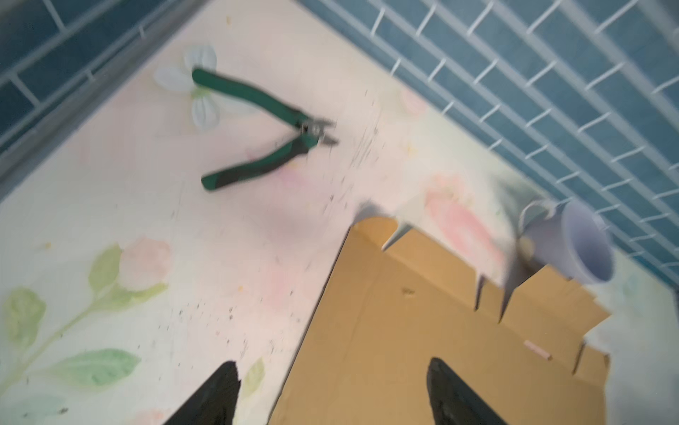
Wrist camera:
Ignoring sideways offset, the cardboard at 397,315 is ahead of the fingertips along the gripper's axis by 150 millimetres.
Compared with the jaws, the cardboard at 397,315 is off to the right.
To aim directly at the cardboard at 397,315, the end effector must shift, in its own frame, down.
